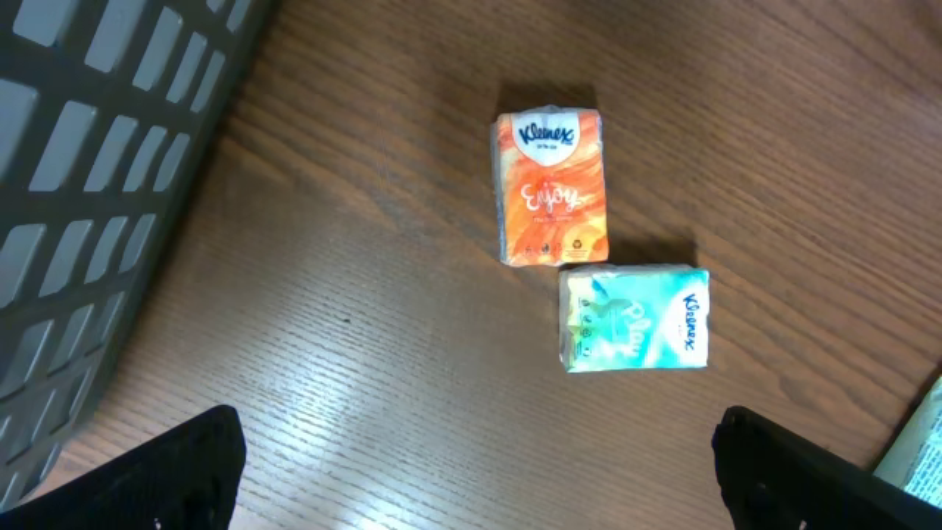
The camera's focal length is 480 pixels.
> Does the pale green packet have a width below 10 centimeters?
[A] Yes
[B] No
[A]
> Check this for me: is the orange Kleenex pack narrower than 3 centimeters?
[A] No
[B] Yes
[A]
> which way should the pale green packet move sideways to be horizontally centered in the image? choose one please.
[A] right
[B] left
[B]
> Compared to the orange Kleenex pack, which way vertically is the pale green packet in the image, down or up?
[A] up
[B] down
[B]
